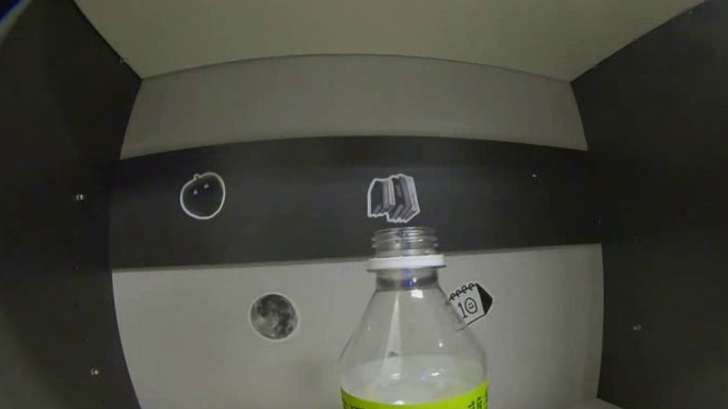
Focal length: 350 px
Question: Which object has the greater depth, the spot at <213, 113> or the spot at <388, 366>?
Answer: The spot at <213, 113>

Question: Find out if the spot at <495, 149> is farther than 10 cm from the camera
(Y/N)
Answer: Y

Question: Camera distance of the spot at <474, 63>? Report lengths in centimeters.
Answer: 32.4 cm

